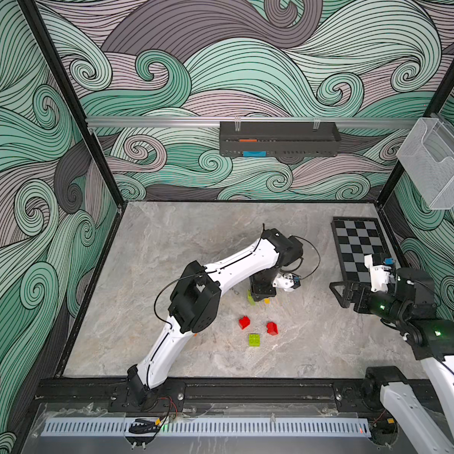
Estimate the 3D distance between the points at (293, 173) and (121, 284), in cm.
80.5
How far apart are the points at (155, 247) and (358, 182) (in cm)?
90.8
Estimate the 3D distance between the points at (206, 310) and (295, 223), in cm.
72.2
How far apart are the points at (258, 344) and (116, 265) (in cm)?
59.0
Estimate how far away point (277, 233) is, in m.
0.680
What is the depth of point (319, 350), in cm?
83.3
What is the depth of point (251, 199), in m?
1.282
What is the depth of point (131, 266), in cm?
102.7
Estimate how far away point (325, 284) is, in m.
0.977
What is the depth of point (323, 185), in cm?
122.3
